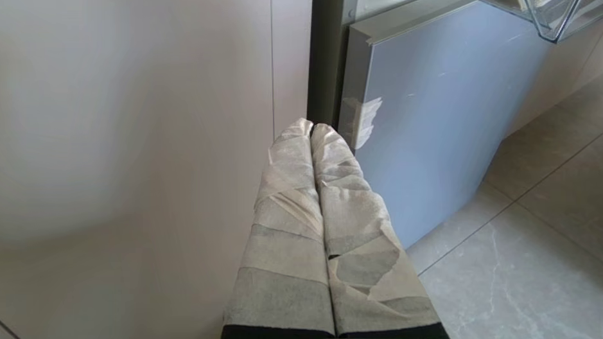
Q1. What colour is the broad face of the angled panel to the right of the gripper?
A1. Grey-blue.

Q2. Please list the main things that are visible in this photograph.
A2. The photograph shows a tape-wrapped gripper, a pale smooth panel, a grey-blue panel, part of a wire rack and a tiled floor.

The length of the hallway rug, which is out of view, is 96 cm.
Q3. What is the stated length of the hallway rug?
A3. 96 cm.

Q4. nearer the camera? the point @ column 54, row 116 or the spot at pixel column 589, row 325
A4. the point @ column 54, row 116

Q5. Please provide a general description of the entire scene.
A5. A gripper with two tape-wrapped fingers extends from the bottom of the view towards a gap between furniture panels. A pale, smooth surface fills the left side, while a grey-blue panel stands at an angle on the right. A tiled floor and part of a metal wire rack are also visible on the right.

